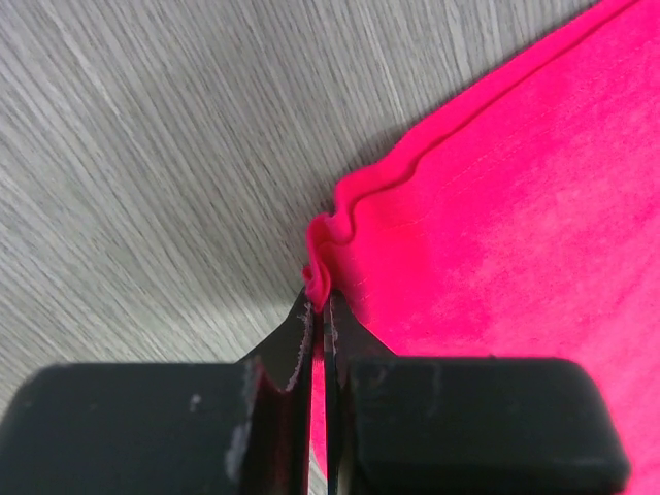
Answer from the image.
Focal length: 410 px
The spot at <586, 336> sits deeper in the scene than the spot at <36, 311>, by 0.071 meters.
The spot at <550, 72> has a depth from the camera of 0.139 meters.
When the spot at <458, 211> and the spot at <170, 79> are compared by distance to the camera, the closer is the spot at <170, 79>.
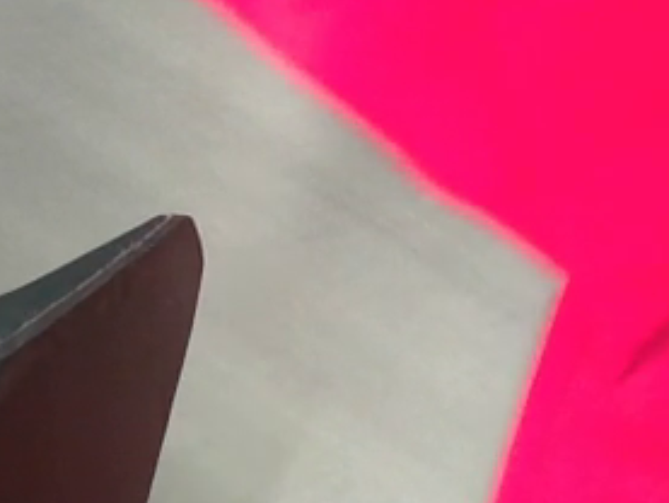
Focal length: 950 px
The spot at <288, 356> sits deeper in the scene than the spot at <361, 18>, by 0.040 meters.
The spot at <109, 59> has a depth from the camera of 0.265 meters.
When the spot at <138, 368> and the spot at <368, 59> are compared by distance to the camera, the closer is the spot at <138, 368>.
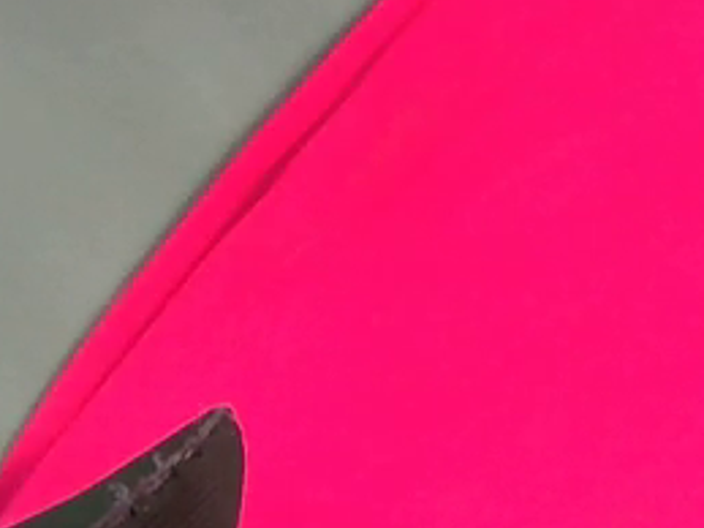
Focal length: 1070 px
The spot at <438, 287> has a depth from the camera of 0.282 meters.
